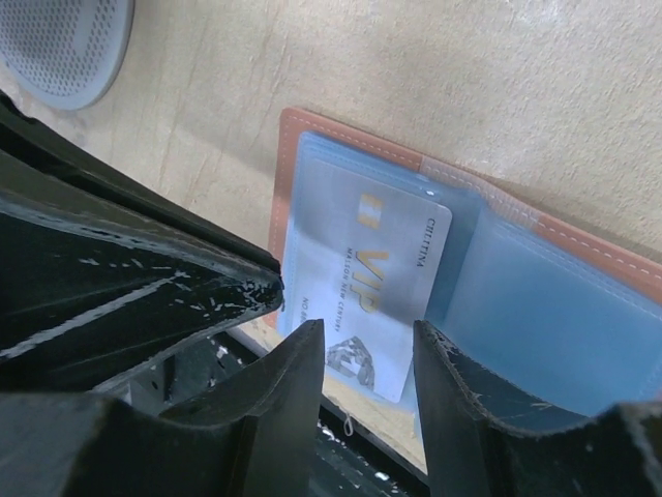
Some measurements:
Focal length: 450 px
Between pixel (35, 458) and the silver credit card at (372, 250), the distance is 129 mm.
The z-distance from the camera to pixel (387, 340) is 165 mm.
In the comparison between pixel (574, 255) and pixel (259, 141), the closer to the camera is pixel (574, 255).
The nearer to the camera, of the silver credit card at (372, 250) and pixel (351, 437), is the silver credit card at (372, 250).
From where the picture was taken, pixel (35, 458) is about 32 mm away.
